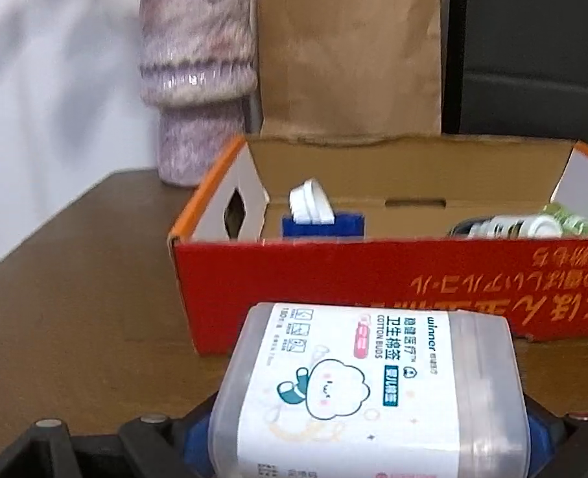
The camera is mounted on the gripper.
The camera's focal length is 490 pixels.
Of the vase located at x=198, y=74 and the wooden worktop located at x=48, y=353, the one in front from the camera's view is the wooden worktop.
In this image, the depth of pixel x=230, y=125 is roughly 53.2 centimetres.
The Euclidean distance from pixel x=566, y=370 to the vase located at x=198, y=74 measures 42.7 centimetres.
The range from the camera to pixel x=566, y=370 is 22.8 centimetres.
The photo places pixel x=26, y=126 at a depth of 66.3 centimetres.
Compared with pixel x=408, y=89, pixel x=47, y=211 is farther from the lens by 21.8 centimetres.
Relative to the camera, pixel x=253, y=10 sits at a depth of 53.3 centimetres.
